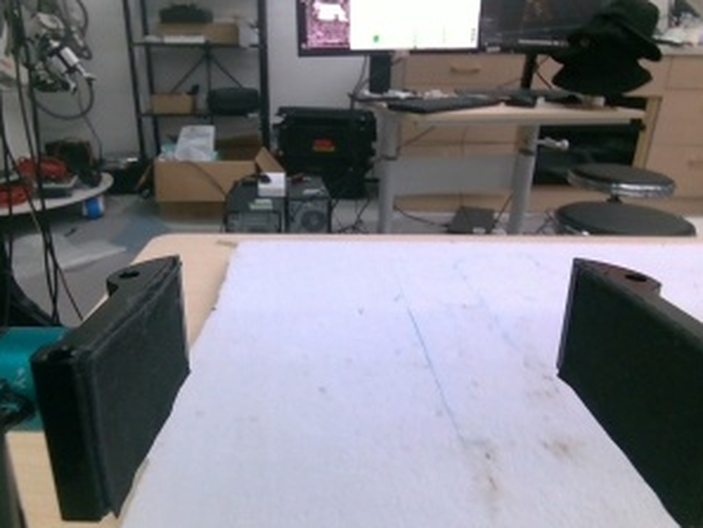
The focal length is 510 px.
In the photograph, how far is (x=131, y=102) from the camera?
2.839 m

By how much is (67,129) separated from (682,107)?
3.218 m

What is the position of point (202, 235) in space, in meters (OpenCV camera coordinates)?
(-0.149, -0.028, 0.501)

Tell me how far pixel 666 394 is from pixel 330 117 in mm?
2736

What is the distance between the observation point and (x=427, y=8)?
1674 mm

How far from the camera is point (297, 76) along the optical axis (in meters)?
2.897

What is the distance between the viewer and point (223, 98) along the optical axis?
2.771m

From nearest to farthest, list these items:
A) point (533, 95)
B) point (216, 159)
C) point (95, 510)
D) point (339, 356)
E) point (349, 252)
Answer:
point (95, 510) → point (339, 356) → point (349, 252) → point (533, 95) → point (216, 159)

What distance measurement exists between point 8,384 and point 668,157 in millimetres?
3071

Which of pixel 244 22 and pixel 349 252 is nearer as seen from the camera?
pixel 349 252

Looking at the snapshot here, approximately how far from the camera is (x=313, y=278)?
38.5 centimetres

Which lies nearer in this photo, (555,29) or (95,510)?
(95,510)

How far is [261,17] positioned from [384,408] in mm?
2809

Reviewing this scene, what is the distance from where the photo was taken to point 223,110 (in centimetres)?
277.2

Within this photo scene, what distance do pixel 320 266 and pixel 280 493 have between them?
0.227 metres

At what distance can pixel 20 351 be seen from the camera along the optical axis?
7.2 centimetres

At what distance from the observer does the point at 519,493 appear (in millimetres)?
204

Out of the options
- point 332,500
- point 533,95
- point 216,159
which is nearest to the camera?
point 332,500

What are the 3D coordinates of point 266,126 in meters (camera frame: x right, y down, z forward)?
(-0.477, -0.762, 2.816)

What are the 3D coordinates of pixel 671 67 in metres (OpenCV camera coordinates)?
(1.484, -0.917, 2.455)

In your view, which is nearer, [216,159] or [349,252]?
[349,252]

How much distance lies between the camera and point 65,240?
7.028 ft

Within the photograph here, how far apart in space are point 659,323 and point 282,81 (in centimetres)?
303.8
